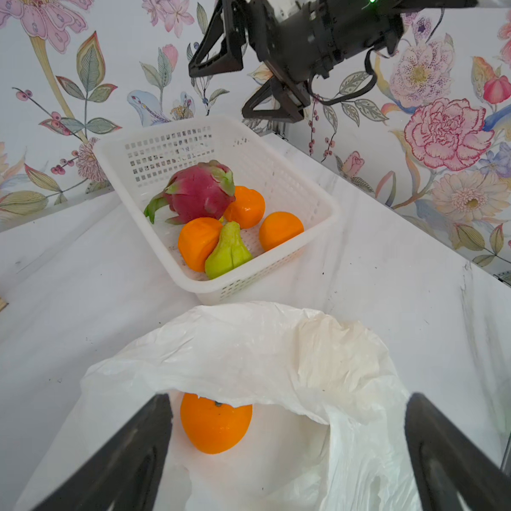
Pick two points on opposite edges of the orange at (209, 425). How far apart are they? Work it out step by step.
True size ≈ 6.7 cm
Endpoints: (181, 420), (245, 432)
Size in pixels = √((245 - 181)² + (432 - 420)²) = 65 px
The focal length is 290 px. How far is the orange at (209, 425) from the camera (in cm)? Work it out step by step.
Distance = focal length · true size / size in pixels = 290 · 6.7 / 65 = 29.9 cm
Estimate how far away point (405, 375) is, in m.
0.395
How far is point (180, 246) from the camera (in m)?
0.414
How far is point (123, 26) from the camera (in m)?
0.476
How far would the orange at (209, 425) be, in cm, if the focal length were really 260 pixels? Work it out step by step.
Distance = focal length · true size / size in pixels = 260 · 6.7 / 65 = 26.8 cm
